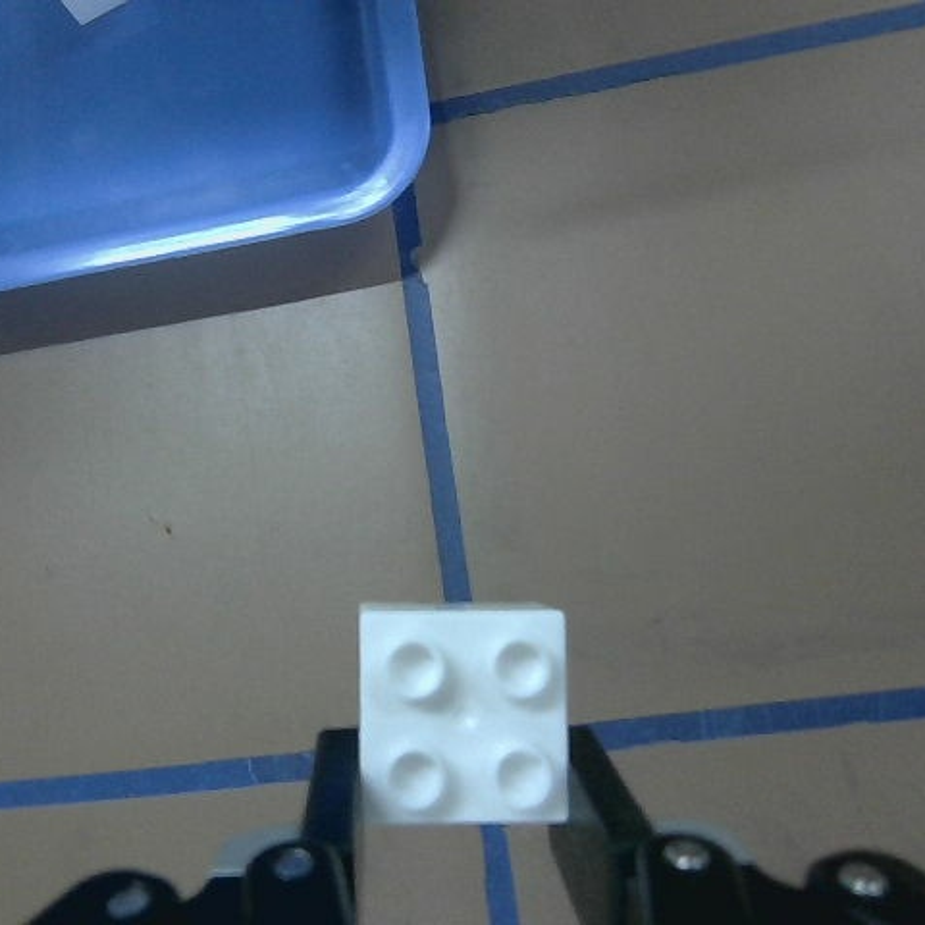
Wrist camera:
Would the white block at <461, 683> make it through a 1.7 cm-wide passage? no
